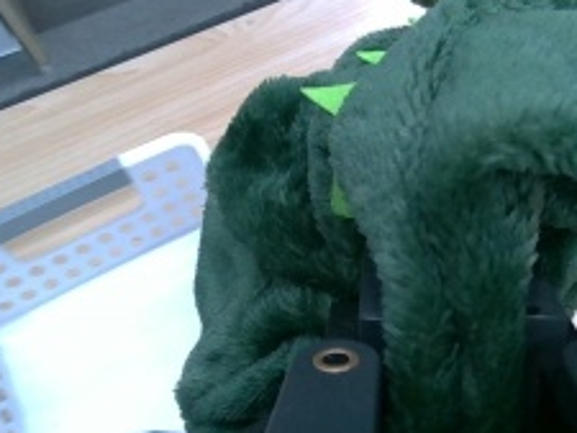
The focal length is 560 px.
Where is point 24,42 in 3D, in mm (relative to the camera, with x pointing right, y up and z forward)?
(-596, 400, 1406)

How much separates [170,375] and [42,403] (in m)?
0.07

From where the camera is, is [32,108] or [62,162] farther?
[32,108]

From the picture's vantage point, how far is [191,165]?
350mm

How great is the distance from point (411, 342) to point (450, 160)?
24 millimetres

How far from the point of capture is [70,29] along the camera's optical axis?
1548 millimetres

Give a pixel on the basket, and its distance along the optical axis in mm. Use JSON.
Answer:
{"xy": [32, 318], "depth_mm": 374}

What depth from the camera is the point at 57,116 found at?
481 mm

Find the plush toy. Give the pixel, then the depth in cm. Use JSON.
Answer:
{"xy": [455, 213], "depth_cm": 6.8}

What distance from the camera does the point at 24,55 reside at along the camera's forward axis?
1.48 meters

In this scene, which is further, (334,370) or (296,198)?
(296,198)

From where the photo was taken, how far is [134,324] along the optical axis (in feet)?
1.18

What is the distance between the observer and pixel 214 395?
0.371 feet

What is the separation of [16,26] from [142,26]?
27.8 cm

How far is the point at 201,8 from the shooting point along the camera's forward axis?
4.987 feet

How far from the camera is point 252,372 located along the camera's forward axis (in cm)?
11.0

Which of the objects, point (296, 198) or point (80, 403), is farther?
point (80, 403)

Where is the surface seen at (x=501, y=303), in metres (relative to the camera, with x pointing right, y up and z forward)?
(0.028, -0.011, 0.068)
